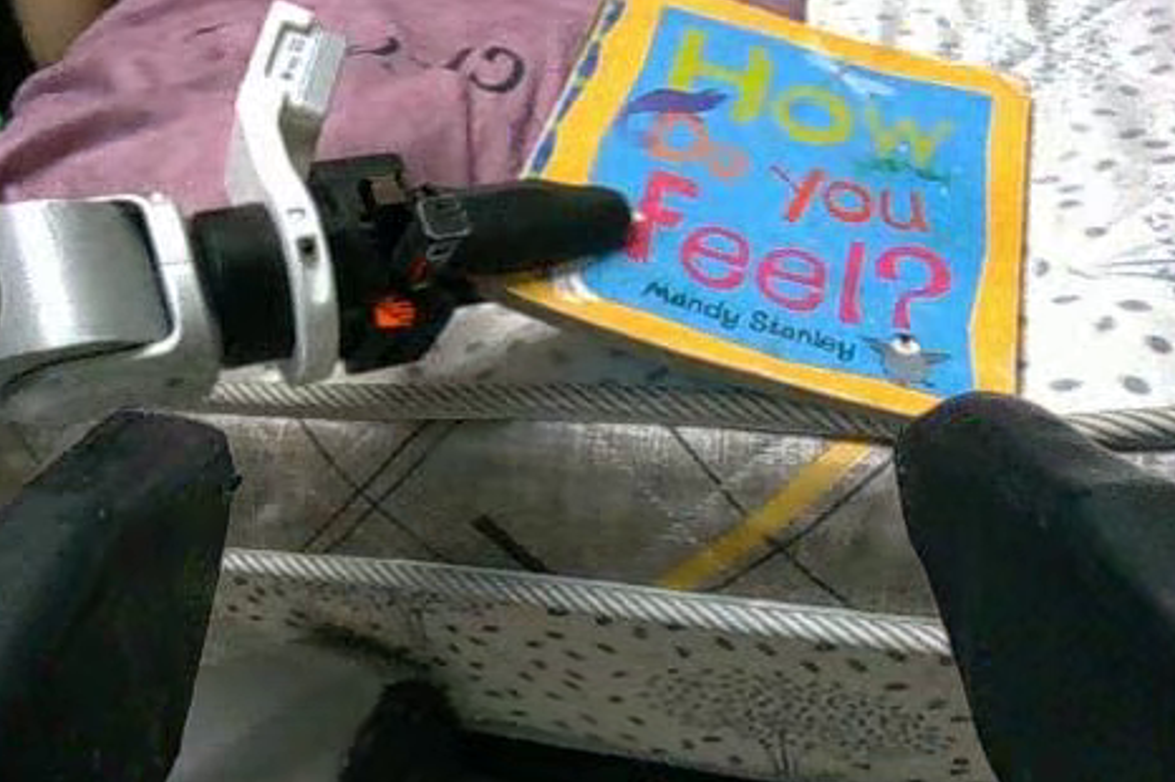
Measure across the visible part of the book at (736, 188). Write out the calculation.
Real span ~ 16.4 cm
Endpoints: (544, 134), (1020, 269)
Apparent span = sqrt((1020 - 544)**2 + (269 - 134)**2) = 495 px
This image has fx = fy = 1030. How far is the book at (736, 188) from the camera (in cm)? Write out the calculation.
Depth = focal length * real span / apparent span = 1030 * 16.4 / 495 = 34.1 cm
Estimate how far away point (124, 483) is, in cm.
7.9
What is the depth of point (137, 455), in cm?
8.4
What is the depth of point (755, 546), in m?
0.321
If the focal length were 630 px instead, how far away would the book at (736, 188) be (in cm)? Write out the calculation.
Depth = focal length * real span / apparent span = 630 * 16.4 / 495 = 20.9 cm
